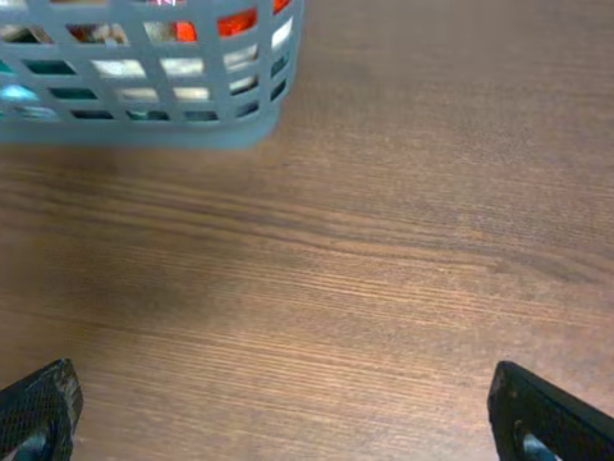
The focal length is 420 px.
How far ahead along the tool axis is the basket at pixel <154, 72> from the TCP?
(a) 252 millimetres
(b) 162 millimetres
b
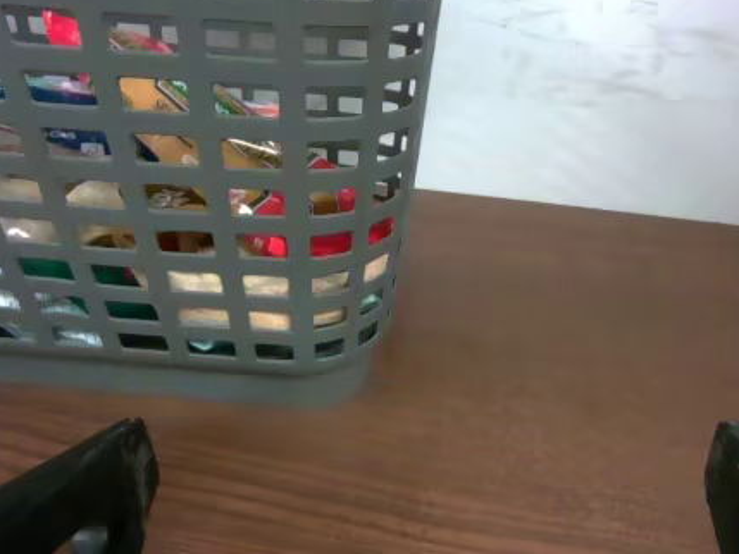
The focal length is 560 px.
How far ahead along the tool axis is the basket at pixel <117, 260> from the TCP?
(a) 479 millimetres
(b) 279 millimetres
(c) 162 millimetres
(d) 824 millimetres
c
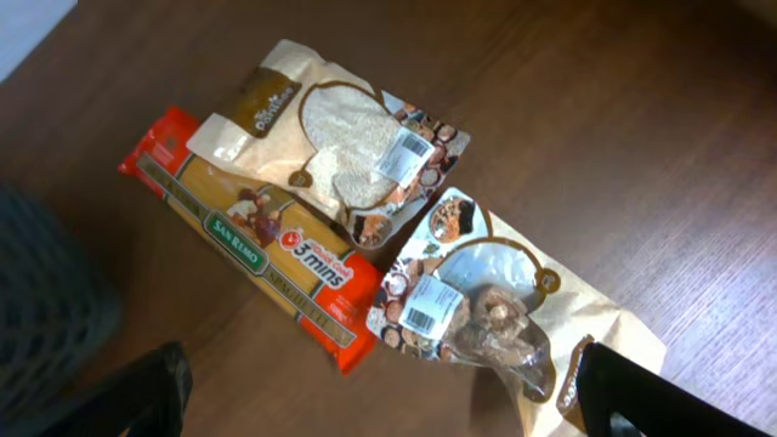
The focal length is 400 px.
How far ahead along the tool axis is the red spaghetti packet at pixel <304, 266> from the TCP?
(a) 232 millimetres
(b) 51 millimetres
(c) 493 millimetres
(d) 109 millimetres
a
